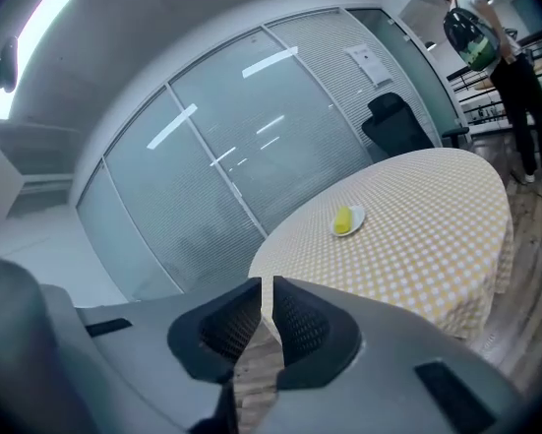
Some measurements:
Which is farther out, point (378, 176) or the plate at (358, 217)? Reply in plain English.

The more distant is point (378, 176).

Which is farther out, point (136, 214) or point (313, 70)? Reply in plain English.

The more distant is point (136, 214).

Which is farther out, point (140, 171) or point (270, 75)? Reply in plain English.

The more distant is point (140, 171).

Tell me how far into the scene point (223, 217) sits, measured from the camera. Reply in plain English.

45.9 in from the camera.

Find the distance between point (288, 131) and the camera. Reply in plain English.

Approximately 40.4 in.

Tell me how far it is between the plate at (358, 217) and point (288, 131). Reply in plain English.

Just about 34.7 in.

